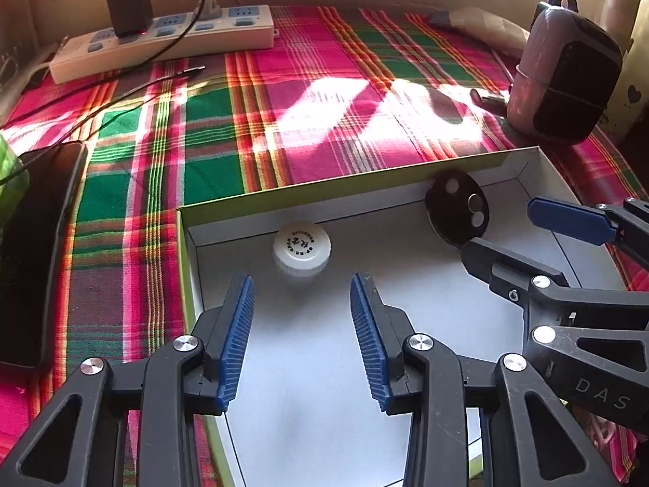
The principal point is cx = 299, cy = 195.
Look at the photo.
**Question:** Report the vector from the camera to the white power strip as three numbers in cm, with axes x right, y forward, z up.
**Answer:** (-5.8, 28.1, 17.0)

